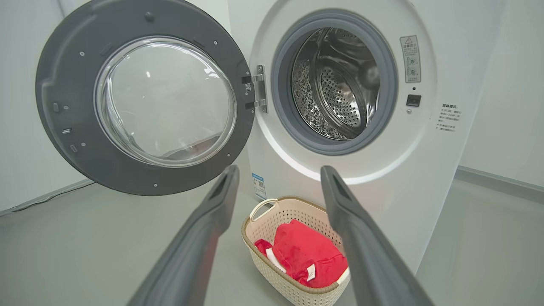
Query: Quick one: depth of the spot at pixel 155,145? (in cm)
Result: The camera's distance to the spot at pixel 155,145 comes out to 46.0 cm.
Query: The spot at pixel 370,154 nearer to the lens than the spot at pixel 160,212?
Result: yes
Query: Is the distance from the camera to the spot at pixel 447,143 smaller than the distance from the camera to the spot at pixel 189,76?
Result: yes
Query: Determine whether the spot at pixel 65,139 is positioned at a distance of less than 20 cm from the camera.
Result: no
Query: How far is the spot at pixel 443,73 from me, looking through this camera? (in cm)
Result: From where the picture was taken, the spot at pixel 443,73 is about 33.3 cm away.
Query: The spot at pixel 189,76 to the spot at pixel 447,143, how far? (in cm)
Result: distance from the spot at pixel 189,76 to the spot at pixel 447,143 is roughly 53.4 cm
